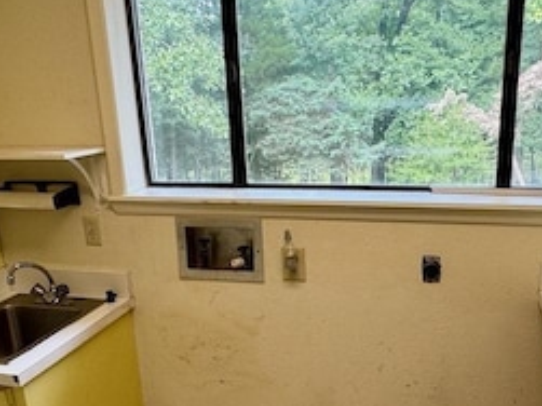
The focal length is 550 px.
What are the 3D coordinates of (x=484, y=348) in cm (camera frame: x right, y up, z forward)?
(73, -50, 175)

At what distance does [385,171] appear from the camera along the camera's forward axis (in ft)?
6.25

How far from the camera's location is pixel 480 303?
1.73m

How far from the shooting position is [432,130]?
183 centimetres

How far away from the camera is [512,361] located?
1.74 m

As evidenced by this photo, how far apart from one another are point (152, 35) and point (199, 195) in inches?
23.5

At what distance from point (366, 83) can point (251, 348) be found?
104 cm

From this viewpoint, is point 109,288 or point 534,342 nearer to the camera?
point 534,342

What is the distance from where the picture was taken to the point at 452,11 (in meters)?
1.75

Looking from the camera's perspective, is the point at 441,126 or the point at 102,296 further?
the point at 102,296

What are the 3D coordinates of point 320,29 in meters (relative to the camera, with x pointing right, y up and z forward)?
(0.18, 0.57, 1.90)

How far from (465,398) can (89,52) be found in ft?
5.76

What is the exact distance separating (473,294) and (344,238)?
0.47 meters

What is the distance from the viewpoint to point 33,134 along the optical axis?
212 centimetres

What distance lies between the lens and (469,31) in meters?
1.74

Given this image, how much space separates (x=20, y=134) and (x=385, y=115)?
4.31 feet

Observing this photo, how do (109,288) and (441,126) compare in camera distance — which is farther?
(109,288)

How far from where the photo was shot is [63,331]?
1838mm

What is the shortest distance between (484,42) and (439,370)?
110cm

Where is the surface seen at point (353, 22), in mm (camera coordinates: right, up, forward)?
(282, 583, 1855)

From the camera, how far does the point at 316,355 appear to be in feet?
6.41
